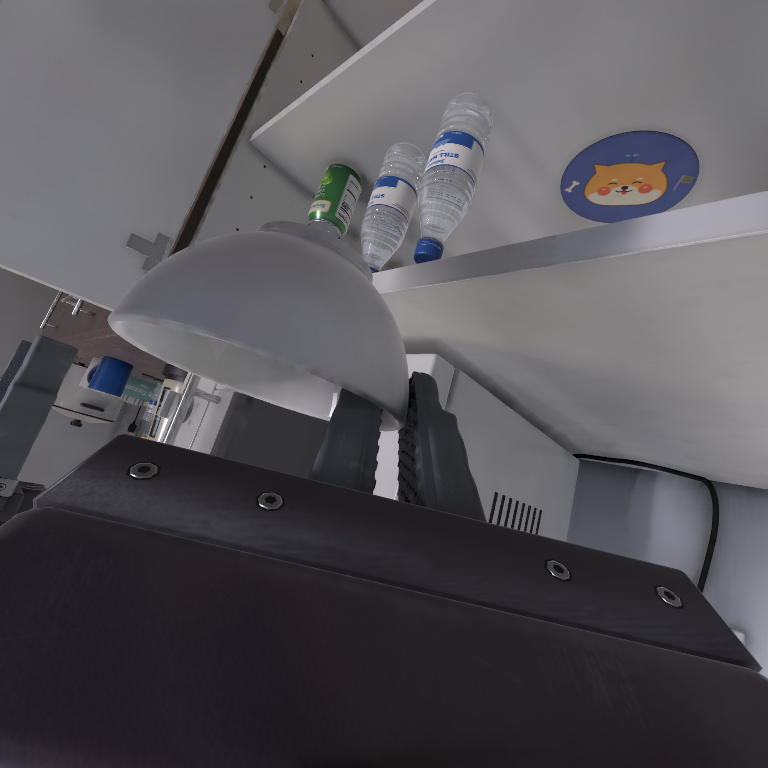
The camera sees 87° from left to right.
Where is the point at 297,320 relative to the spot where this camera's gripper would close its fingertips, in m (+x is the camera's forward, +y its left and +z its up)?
(-0.072, 0.028, 0.021)

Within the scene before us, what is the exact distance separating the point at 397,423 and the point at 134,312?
0.09 meters

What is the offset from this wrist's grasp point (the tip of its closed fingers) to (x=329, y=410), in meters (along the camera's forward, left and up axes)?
(0.026, 0.032, -0.011)

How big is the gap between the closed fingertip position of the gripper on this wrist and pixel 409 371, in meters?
0.13

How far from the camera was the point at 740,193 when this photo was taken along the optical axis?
1.676ft

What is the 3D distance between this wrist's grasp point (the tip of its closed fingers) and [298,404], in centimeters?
5.8

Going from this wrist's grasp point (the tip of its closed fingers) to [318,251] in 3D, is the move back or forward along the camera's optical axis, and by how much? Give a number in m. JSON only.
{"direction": "back", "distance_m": 0.049}

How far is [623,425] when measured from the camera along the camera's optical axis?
0.39m

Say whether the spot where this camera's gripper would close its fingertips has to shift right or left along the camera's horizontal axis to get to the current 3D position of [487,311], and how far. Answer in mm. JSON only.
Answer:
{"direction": "right", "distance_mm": 60}

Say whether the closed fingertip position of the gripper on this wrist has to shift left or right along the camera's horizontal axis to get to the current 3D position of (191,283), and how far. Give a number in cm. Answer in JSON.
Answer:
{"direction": "left", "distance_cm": 5.8}

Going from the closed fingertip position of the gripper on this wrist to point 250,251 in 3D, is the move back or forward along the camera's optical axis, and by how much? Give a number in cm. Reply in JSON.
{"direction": "back", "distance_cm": 6.2}

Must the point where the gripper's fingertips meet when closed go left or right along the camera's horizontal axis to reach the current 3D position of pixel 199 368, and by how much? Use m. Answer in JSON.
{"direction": "left", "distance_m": 0.093}

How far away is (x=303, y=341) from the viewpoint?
0.370ft

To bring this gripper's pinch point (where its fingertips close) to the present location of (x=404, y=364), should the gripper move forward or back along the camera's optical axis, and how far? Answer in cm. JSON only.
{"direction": "back", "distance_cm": 3.7}

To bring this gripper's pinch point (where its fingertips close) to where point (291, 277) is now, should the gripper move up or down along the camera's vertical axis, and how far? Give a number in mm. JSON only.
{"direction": "up", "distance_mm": 34}

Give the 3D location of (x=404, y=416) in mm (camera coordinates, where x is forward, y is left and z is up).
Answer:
(149, -8, -12)

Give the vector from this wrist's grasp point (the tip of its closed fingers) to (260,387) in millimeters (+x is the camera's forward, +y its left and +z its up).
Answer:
(27, 69, 1)

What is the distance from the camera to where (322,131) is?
607 millimetres

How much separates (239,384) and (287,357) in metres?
0.11

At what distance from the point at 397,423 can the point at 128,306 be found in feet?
0.32
